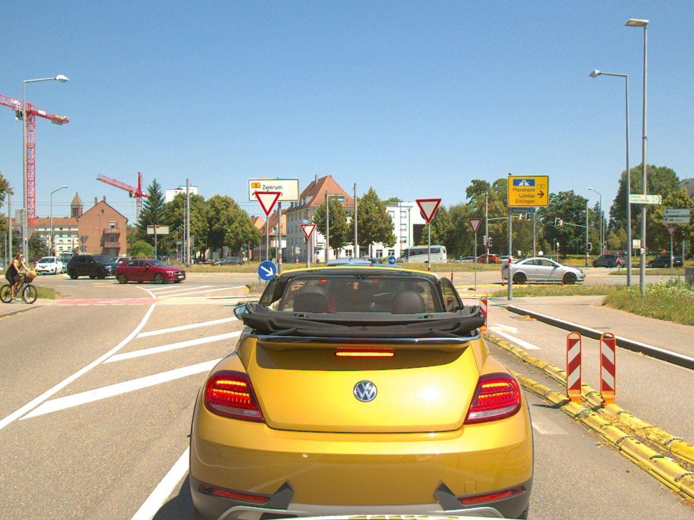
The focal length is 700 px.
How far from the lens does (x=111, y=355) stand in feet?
37.7

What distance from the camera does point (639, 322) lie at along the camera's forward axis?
15.3 metres

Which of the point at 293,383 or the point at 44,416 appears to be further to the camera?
the point at 44,416

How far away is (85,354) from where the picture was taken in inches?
461

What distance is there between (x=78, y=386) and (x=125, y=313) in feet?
41.2

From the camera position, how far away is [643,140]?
20692 mm

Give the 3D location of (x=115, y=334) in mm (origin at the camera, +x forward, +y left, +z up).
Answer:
(14802, 4836, -1491)

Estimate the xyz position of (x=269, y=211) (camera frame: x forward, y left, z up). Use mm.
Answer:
(21414, 2351, 1413)

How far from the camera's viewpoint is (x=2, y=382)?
921cm

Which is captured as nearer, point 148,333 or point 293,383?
point 293,383

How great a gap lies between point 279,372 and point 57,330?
14.3 meters

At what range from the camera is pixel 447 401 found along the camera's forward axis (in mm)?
3328

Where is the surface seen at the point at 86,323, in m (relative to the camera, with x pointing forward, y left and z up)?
(18.05, 6.63, -1.54)

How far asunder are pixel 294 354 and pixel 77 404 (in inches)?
195

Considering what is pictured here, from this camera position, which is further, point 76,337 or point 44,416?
point 76,337

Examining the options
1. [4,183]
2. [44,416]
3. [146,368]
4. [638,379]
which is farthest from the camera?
[4,183]

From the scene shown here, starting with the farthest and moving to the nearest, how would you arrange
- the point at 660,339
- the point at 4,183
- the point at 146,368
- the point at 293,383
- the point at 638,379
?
the point at 4,183 > the point at 660,339 > the point at 146,368 > the point at 638,379 > the point at 293,383

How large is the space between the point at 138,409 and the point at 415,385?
4.59 metres

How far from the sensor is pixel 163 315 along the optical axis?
64.1 ft

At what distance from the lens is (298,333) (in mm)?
3680

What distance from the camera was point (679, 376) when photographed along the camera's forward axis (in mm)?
9243

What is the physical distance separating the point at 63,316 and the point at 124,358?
1022 centimetres

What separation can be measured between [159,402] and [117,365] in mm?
3186
